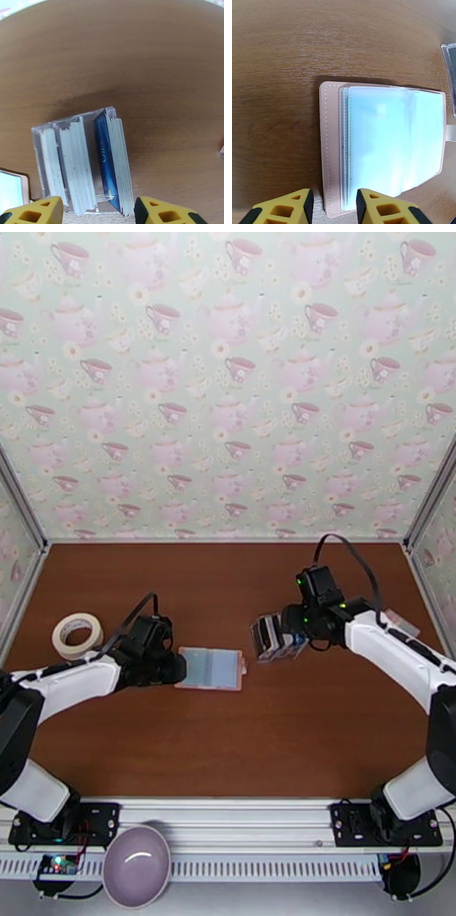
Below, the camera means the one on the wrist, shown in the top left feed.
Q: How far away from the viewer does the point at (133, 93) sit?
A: 0.212 metres.
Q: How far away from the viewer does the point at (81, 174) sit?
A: 0.135 metres.
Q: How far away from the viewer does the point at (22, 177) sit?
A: 0.197 metres.
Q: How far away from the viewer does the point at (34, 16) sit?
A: 0.259 metres.
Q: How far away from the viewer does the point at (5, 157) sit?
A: 0.206 metres.
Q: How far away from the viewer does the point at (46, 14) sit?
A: 0.255 metres.
